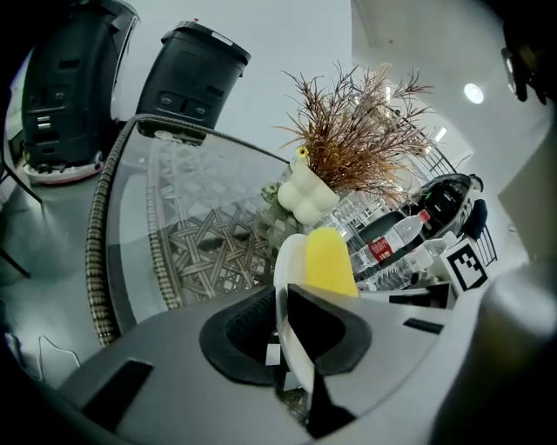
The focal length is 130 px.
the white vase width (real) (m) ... 0.085
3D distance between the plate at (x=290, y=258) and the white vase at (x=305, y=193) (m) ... 0.116
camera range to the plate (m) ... 0.126
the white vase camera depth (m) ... 0.204
